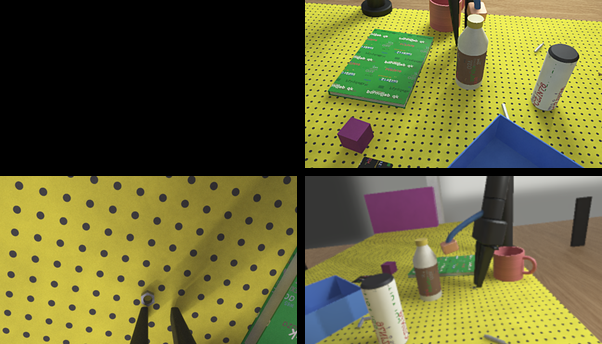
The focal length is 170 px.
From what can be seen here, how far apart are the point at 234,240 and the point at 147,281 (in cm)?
7.0

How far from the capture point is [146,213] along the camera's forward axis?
115mm

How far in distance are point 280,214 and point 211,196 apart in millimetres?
51

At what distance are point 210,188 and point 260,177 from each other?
33mm

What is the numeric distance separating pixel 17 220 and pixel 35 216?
0.040ft

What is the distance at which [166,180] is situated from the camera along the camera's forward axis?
111 millimetres

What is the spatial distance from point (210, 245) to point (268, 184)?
0.182 feet

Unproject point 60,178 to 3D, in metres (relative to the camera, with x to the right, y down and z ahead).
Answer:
(-0.058, -0.053, 0.109)

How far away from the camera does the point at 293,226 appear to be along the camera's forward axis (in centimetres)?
11.8

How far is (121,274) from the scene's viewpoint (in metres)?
0.123

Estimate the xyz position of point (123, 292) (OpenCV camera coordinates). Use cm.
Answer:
(-1.9, 2.5, 12.6)

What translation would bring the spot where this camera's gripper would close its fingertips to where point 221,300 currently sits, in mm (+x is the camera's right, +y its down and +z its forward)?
(48, -9, 1)

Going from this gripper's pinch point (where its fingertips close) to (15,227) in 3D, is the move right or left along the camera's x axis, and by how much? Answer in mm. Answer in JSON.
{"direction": "left", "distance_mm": 100}

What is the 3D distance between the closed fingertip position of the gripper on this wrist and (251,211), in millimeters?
98

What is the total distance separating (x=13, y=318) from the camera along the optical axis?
0.420 ft

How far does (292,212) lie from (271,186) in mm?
24

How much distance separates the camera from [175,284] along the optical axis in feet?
0.411

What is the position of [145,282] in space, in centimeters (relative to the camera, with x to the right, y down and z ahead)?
(-0.2, 1.7, 12.4)

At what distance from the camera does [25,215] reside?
113 mm

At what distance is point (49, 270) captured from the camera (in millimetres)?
121

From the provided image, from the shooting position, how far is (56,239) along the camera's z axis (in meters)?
0.117
